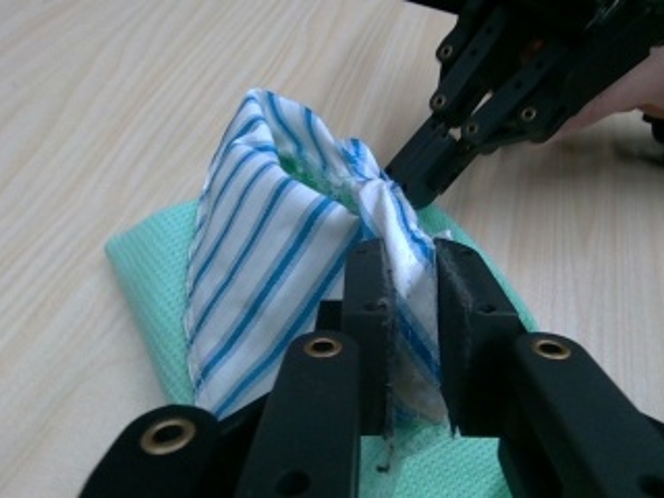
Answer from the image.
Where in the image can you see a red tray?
I don't see the red tray anywhere in the frame.
Is point (428,474) farther from the camera than point (30,102), or is it the other way around?
Point (30,102).
Give a pixel on the striped cloth, and its distance along the optical axis in cm.
(272,258), 12 cm
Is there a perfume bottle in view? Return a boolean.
False
Give me the direct distance from point (179,386) to point (517,241). A rough figure will do.
Approximately 17 cm.
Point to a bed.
No bed in view, so I can't say.
